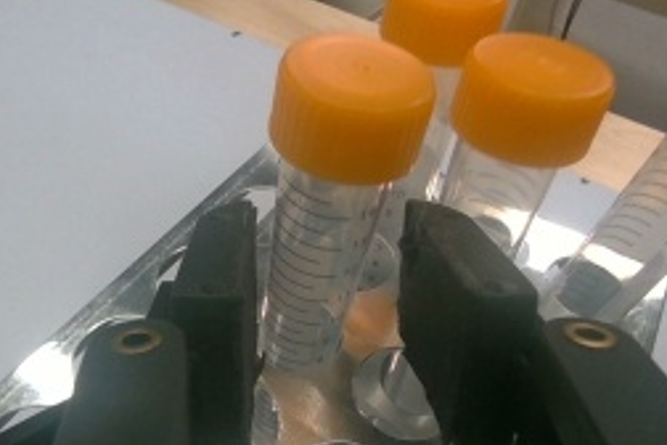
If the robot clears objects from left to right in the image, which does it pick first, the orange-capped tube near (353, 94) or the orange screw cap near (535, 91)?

the orange-capped tube

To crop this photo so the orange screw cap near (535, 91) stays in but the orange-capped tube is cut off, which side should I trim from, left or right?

left

